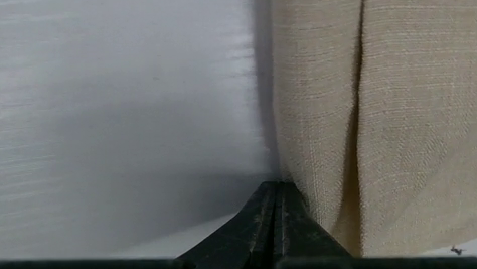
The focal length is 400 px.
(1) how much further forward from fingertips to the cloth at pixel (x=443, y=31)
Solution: 3.8 centimetres
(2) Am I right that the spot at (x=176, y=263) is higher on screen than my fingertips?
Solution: no
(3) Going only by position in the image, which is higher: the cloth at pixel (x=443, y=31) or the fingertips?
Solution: the cloth at pixel (x=443, y=31)
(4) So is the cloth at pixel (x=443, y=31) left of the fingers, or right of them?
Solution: right
